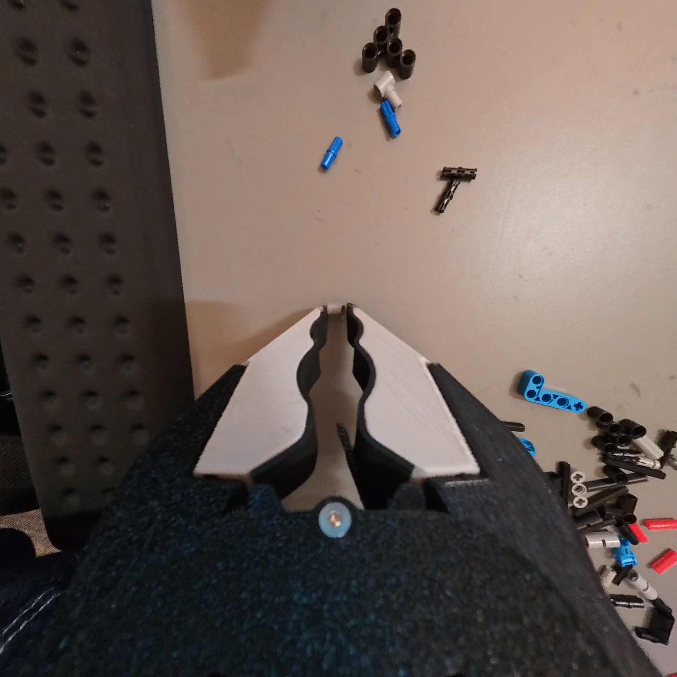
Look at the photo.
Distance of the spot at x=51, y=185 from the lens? Approximately 5.7 in.
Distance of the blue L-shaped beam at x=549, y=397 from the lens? Approximately 6.0 in.
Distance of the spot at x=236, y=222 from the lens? Approximately 6.4 in.
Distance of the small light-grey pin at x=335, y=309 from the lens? Approximately 6.4 in.
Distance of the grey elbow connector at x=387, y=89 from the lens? Approximately 5.4 in.
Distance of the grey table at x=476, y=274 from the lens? Approximately 6.0 in.
